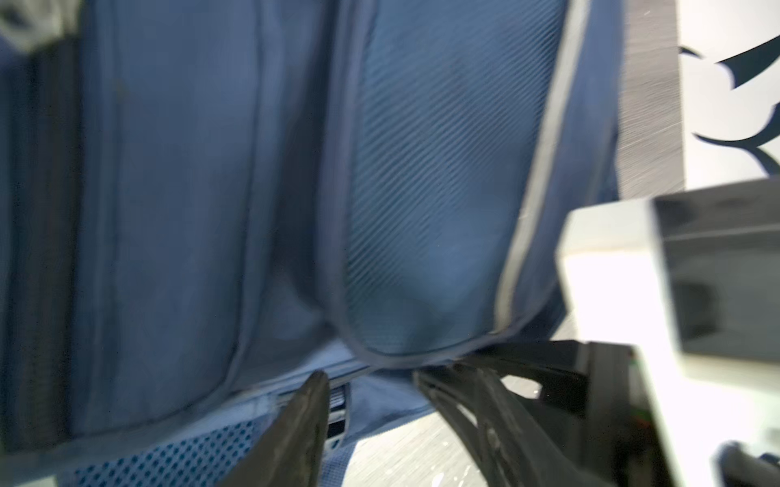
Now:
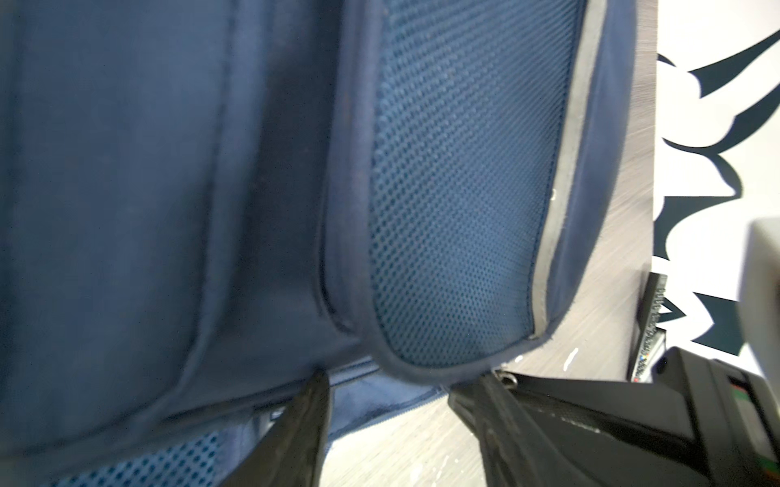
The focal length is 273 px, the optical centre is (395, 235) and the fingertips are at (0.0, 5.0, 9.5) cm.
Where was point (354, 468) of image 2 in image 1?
[376, 472]
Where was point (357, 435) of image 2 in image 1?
[376, 439]
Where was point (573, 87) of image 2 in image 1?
[547, 115]
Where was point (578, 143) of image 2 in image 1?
[549, 167]
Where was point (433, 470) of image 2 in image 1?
[454, 479]
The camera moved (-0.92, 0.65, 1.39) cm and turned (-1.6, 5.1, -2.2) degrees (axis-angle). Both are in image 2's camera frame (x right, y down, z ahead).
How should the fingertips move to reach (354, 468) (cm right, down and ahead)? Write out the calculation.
In image 1: (376, 472)
Lens distortion: small, but non-square pixels can throw off triangulation
Depth ~ 17.9 cm
Right of the camera ~ -2.7 cm
Down from the camera ~ 14.3 cm
From the fingertips = (right, down, depth) - fingertips = (-2.7, 14.3, 17.9) - (0.0, 5.0, 9.5) = (-2.7, 9.3, 8.4) cm
Would the fingertips close on that exact spot? no
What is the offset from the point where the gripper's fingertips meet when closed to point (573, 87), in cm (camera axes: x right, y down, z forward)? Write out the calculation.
In image 1: (547, 115)
Lens distortion: small
Without the rotation = (547, 115) rotated by (1.6, -5.1, 2.2) degrees = (523, 117)
Disparity in x = 523 - 573 = -50 px
Pixels from centre = 523 - 395 = 128 px
Depth = (focal length * move right - pixels from centre * move ahead) / disparity = (273 * (-0.92) - 128 * 1.39) / (-50) = (-251.16 - 177.92) / (-50) = -429.08 / (-50) = 8.6 cm
Right of the camera ~ 5.6 cm
Down from the camera ~ -4.4 cm
From the fingertips = (right, down, depth) - fingertips = (5.6, -4.4, 8.6) - (0.0, 5.0, 9.5) = (5.6, -9.4, -0.9) cm
Would the fingertips close on that exact spot? no
